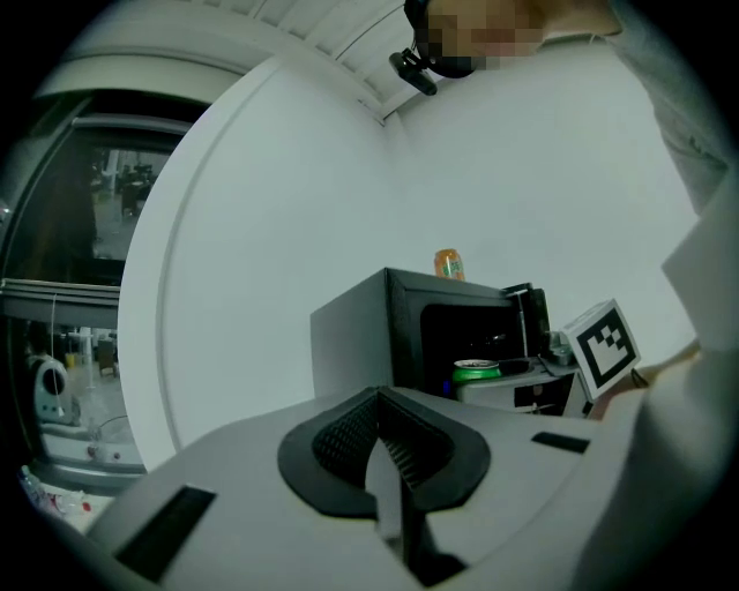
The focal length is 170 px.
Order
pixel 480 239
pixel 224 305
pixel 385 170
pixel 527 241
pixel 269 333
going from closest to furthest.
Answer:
1. pixel 224 305
2. pixel 269 333
3. pixel 527 241
4. pixel 480 239
5. pixel 385 170

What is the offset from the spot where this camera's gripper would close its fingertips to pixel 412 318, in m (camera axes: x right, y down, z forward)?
(0.029, -0.034, 0.040)

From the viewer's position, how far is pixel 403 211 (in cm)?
93.0

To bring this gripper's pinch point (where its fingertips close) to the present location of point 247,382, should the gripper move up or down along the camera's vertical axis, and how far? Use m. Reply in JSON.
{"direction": "down", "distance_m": 0.143}

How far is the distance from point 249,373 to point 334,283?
0.344 meters

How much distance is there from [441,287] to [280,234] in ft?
1.502

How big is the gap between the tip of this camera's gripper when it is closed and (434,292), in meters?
0.096

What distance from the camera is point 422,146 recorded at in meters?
0.897

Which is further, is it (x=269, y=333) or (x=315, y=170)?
(x=315, y=170)

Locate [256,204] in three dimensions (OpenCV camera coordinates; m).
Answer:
(-0.319, -0.257, 0.404)

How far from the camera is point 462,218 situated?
2.455 ft

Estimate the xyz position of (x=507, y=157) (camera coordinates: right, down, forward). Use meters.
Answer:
(0.680, -0.693, 0.591)

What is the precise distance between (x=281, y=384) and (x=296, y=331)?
140 millimetres

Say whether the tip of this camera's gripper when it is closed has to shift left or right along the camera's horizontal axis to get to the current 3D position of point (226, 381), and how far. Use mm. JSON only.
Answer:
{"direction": "left", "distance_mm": 321}

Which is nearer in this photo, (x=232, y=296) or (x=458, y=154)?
(x=232, y=296)

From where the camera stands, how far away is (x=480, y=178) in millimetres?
691

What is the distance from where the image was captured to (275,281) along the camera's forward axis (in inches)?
16.44

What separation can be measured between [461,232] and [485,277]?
0.244m

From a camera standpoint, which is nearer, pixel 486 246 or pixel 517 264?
pixel 517 264

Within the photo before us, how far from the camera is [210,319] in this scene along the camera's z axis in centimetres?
29.9

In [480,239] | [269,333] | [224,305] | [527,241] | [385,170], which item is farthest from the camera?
[385,170]

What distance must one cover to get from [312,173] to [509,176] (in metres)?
0.887

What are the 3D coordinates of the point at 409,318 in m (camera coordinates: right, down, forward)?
(0.033, 0.019, 0.148)

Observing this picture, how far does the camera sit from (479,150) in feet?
2.243

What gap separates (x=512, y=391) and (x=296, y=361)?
44.2 cm

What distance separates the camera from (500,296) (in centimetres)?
27.1

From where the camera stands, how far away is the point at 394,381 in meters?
0.139
